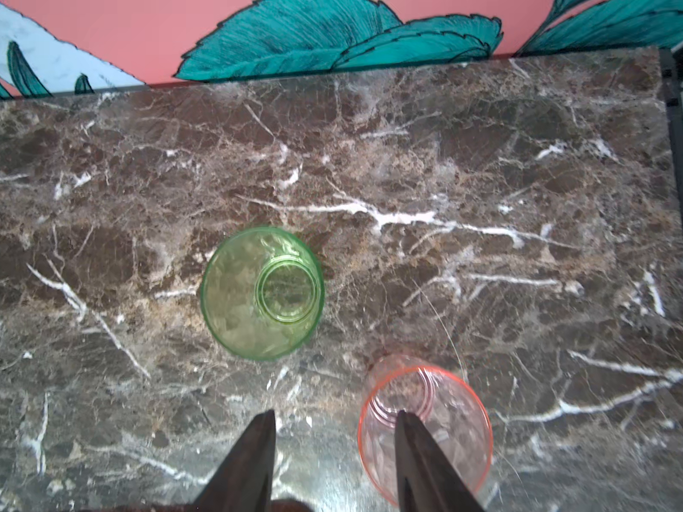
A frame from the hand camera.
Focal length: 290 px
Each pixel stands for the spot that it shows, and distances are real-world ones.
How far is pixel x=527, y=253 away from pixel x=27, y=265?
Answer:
Around 501 mm
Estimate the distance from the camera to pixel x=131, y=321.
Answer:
Around 279 mm
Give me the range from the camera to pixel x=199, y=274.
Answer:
Around 283 mm
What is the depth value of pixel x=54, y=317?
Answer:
Around 280 mm
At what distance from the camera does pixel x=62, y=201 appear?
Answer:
Around 292 mm
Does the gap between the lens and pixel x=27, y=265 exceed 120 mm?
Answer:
Yes
